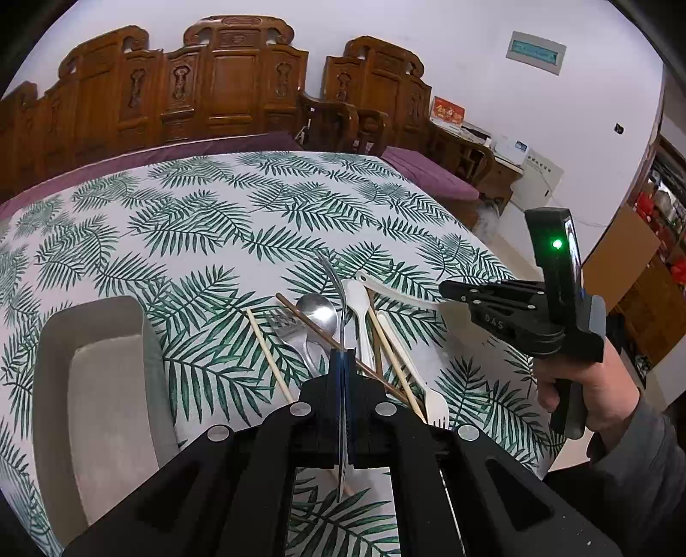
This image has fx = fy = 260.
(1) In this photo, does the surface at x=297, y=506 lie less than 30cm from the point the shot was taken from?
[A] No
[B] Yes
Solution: [B]
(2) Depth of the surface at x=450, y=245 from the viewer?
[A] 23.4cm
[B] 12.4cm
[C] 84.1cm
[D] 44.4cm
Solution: [D]
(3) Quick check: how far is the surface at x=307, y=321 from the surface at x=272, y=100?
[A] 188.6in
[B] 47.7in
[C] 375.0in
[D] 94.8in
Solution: [B]
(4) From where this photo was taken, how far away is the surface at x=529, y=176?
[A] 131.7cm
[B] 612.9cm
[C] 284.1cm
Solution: [A]
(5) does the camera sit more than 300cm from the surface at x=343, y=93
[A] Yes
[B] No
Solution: [B]
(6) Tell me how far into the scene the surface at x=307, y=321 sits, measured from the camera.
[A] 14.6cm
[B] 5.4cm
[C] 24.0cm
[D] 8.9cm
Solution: [C]
